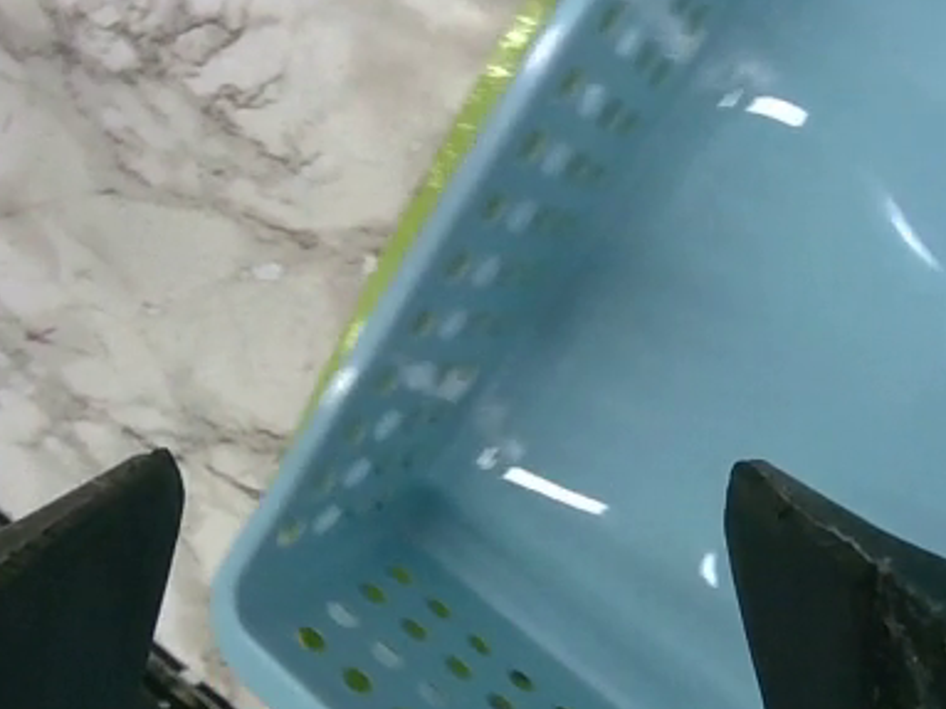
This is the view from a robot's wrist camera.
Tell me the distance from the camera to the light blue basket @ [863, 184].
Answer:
10.7 in.
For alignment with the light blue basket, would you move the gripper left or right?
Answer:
Right.
